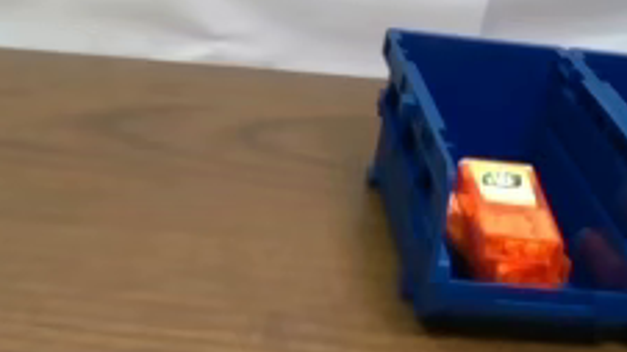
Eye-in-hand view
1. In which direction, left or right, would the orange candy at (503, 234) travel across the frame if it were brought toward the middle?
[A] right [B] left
[B]
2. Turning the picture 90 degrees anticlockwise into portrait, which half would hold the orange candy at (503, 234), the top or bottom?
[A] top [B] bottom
[A]
